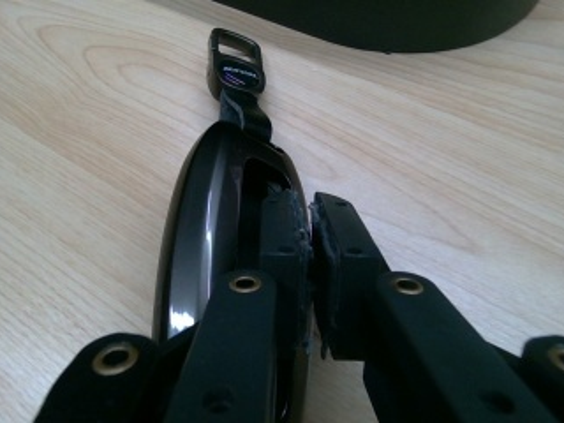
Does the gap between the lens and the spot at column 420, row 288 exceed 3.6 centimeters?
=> Yes.
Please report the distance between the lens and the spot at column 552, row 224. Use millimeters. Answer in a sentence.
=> Along the camera's viewing axis, the spot at column 552, row 224 is 121 millimeters out.
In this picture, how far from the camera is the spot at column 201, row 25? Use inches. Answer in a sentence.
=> Relative to the camera, the spot at column 201, row 25 sits at a depth of 6.8 inches.
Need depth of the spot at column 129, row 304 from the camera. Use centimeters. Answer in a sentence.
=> From the lens, the spot at column 129, row 304 is about 10.9 centimeters away.
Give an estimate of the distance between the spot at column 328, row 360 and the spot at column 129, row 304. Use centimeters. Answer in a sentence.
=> A straight line from the spot at column 328, row 360 to the spot at column 129, row 304 would be 5.8 centimeters long.
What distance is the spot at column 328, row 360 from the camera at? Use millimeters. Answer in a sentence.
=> The distance between the lens and the spot at column 328, row 360 is 102 millimeters.
